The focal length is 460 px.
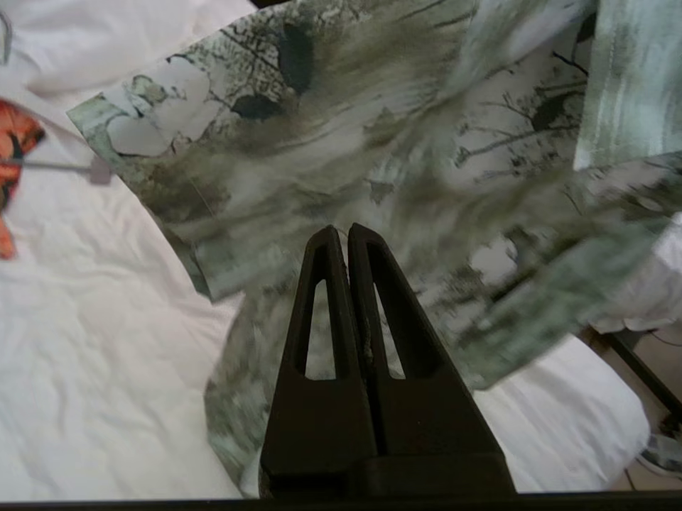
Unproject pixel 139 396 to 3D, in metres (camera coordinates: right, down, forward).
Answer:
(-0.247, 0.172, 0.539)

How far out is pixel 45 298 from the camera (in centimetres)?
56.3

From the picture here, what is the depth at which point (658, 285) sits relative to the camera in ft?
3.869

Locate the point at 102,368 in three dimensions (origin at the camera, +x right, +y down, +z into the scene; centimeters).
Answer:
(-29.5, 14.0, 54.2)

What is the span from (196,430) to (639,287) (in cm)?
115.6

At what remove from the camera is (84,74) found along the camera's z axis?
2.429ft

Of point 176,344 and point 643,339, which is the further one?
point 643,339

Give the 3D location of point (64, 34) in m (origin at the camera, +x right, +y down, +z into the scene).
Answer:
(-0.433, -0.347, 0.684)

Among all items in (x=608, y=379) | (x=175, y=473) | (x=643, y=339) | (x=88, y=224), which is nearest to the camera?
(x=175, y=473)

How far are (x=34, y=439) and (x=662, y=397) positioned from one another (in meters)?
1.742

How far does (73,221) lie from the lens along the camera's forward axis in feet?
2.094

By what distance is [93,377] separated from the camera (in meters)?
0.533

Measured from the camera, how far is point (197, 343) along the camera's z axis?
23.73 inches

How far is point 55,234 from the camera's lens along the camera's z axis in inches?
24.30

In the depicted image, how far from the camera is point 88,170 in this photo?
694mm

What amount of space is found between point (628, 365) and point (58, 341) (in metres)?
1.684

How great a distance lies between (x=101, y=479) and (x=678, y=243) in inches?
50.38

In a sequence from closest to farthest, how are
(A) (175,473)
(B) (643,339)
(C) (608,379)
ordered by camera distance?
1. (A) (175,473)
2. (C) (608,379)
3. (B) (643,339)

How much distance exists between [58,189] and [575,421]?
2.836ft

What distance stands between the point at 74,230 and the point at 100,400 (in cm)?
25.6

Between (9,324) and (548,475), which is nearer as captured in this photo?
(9,324)

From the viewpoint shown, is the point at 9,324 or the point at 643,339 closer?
the point at 9,324

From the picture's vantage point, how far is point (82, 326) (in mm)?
561
